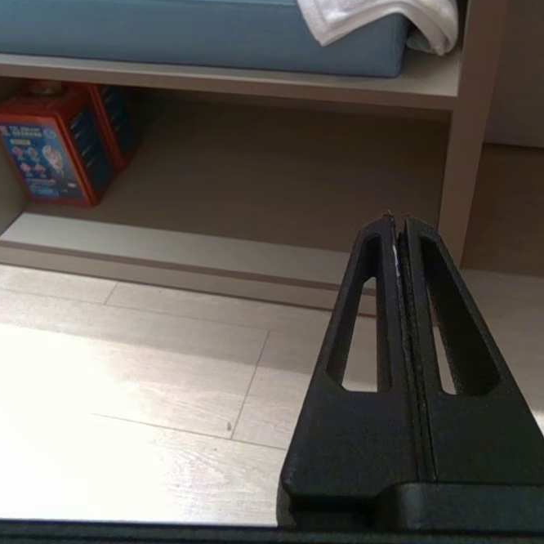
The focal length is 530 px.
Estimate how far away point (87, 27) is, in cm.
64.4
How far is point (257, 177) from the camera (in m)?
1.058
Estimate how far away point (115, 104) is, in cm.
104.0
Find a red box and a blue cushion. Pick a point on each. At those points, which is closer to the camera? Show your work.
Red box: pixel (45, 124), depth ≈ 89.2 cm
Blue cushion: pixel (172, 10), depth ≈ 61.4 cm
Comparison: 61.4 < 89.2
Closer to the camera: blue cushion
